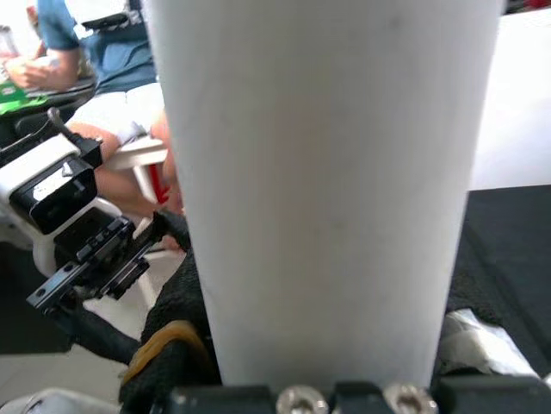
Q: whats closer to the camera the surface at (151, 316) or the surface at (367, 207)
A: the surface at (367, 207)
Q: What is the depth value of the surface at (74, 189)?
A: 209 mm
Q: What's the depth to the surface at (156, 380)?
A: 67 mm
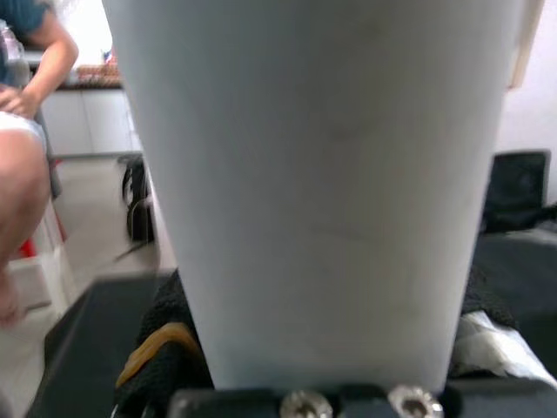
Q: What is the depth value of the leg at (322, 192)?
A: 49 mm
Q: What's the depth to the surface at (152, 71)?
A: 49 mm
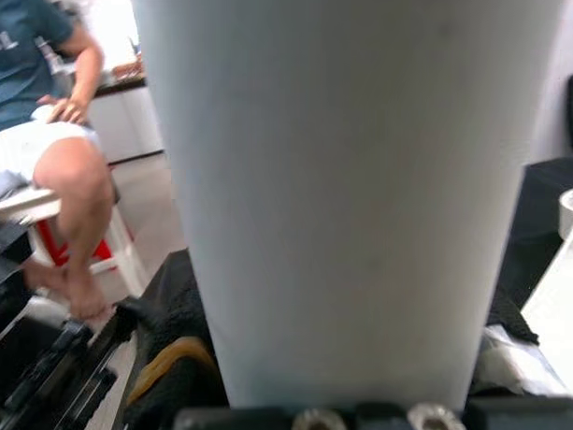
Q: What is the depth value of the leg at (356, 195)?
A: 47 mm
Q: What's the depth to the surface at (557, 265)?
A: 309 mm
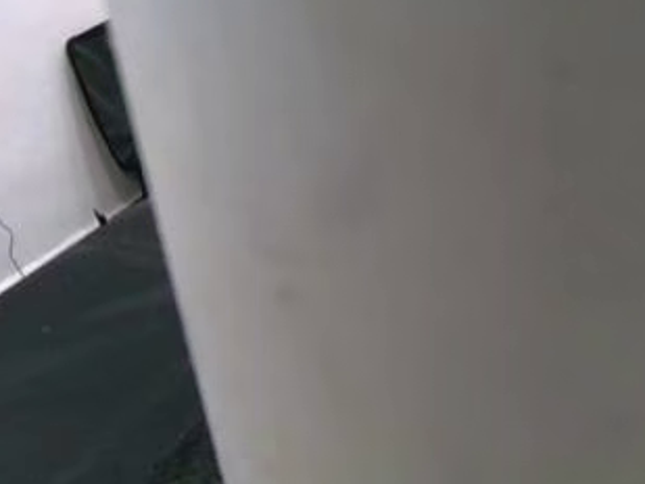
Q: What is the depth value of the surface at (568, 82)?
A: 43 mm
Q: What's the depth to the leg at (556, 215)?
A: 46 mm
